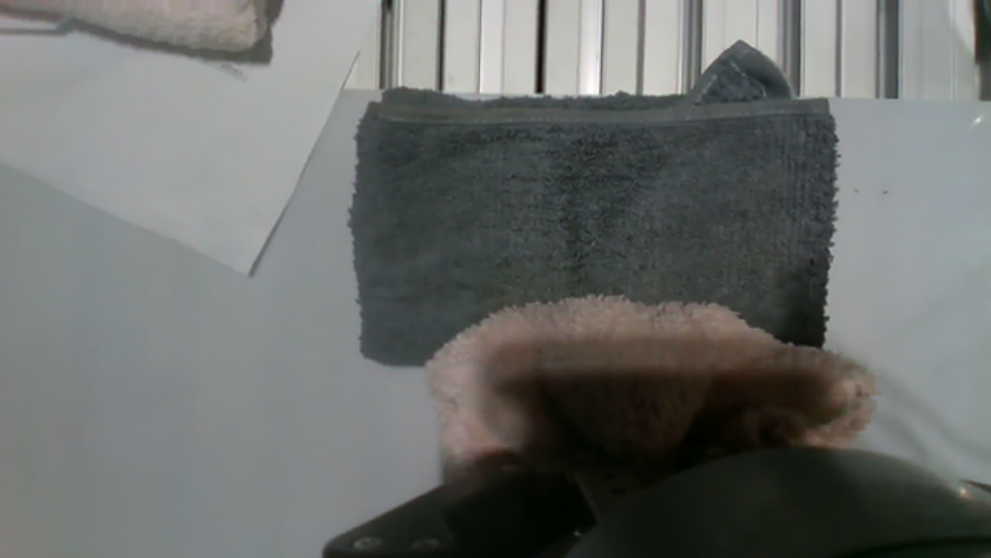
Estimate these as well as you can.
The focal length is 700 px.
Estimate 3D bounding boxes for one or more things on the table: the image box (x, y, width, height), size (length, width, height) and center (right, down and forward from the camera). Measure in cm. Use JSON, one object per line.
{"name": "gray towel", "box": [350, 43, 488, 323], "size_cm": [18.4, 11.4, 6.6], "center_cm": [3.6, -2.8, 28.7]}

